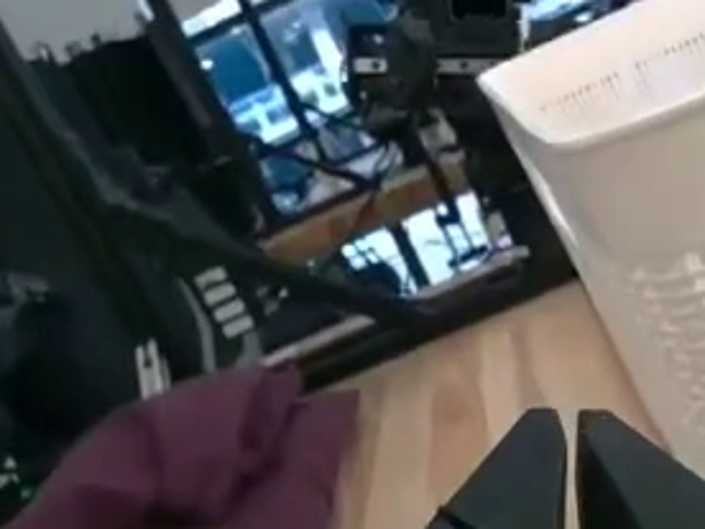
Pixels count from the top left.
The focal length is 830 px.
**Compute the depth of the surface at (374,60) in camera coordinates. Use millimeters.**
About 586 millimeters

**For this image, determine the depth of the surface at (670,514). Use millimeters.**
About 69 millimeters

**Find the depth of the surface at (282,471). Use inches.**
About 21.7 inches

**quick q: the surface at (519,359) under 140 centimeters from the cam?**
Yes

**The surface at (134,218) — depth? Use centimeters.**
About 79.3 centimeters

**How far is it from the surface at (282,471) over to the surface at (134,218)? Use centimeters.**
About 33.2 centimeters

